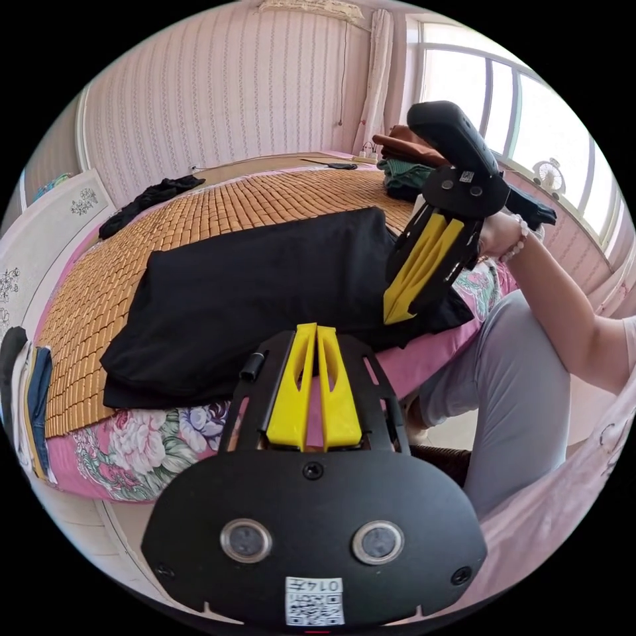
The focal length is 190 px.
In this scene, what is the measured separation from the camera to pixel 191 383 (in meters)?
0.185

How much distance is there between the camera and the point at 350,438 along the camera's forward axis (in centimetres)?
6.0

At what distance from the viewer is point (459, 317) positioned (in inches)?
11.12

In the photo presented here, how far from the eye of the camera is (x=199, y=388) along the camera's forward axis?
0.619ft

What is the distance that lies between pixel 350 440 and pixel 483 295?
48.2cm

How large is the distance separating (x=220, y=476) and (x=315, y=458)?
0.031m

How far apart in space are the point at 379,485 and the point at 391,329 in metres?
0.232

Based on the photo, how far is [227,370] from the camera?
20.5cm

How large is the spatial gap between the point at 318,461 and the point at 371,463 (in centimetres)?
1.7

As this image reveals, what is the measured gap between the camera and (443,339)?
285 mm

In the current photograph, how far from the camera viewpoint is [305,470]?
0.046 m

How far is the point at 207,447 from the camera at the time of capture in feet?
0.553

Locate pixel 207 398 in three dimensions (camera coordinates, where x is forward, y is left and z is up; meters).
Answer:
(0.191, 0.138, -0.090)

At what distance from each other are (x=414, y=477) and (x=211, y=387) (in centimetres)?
22.5

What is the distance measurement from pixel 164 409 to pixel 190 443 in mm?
61

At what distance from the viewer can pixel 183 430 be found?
0.556ft

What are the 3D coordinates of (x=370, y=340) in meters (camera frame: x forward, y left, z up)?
(0.247, -0.067, -0.023)

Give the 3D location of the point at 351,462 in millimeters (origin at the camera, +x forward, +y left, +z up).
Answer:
(48, -9, -43)
